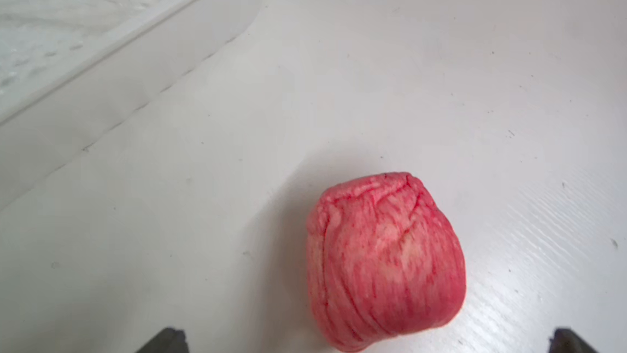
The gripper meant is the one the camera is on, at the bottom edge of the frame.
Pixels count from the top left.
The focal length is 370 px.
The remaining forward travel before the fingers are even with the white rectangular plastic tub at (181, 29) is 12.0 centimetres.
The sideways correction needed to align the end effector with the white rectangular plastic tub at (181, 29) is 9.1 centimetres to the left.
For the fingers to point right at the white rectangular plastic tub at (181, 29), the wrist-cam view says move up.
